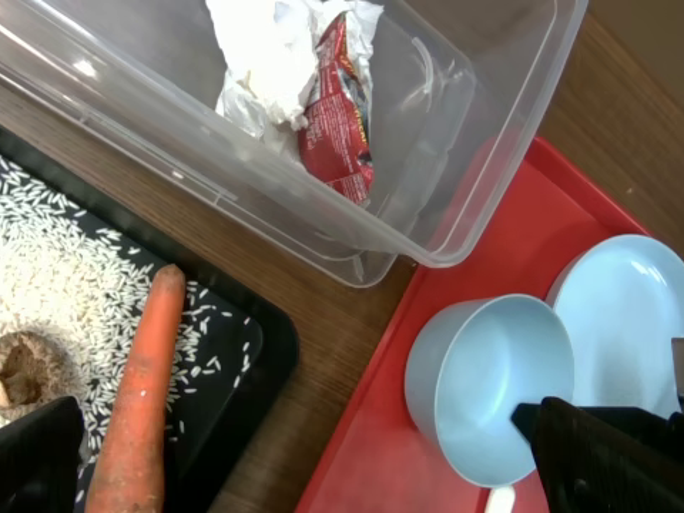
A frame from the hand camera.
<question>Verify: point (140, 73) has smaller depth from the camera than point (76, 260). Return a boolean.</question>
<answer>True</answer>
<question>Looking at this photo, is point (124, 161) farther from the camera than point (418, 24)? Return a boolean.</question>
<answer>False</answer>
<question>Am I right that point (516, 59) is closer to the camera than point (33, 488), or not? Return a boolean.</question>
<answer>False</answer>
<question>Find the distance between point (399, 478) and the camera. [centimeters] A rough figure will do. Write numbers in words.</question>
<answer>Thirty-two centimetres.</answer>
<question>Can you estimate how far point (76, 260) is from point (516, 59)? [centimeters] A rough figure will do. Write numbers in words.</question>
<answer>Twenty-seven centimetres.</answer>
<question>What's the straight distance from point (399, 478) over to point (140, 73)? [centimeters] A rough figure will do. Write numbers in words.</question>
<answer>Twenty-nine centimetres.</answer>
